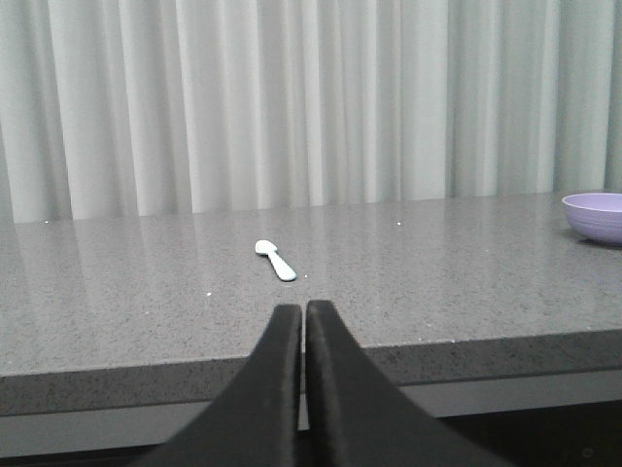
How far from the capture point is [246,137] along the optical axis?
3.455ft

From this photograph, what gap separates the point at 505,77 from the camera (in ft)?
3.453

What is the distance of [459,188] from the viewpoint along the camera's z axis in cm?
110.7

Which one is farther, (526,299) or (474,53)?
(474,53)

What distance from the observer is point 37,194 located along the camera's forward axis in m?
1.050

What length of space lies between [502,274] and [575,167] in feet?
2.197

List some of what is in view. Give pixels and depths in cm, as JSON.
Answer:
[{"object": "bowl", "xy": [594, 215], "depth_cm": 65.4}, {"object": "spoon", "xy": [275, 260], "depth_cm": 66.2}]

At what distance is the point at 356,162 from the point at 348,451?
1.041m

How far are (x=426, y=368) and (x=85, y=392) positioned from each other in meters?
0.303

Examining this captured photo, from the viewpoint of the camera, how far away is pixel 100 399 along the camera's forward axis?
1.408 ft

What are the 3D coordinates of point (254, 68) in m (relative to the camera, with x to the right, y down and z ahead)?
(-0.095, -0.297, 0.993)

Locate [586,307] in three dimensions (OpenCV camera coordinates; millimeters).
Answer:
(289, 96, 491)

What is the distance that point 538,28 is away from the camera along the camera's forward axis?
102.5 centimetres

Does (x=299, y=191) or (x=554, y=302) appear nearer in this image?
(x=554, y=302)

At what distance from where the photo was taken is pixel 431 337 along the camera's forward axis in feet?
1.467

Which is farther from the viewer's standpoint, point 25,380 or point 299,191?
point 299,191

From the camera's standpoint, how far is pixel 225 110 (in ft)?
3.438

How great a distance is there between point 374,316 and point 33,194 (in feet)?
2.837
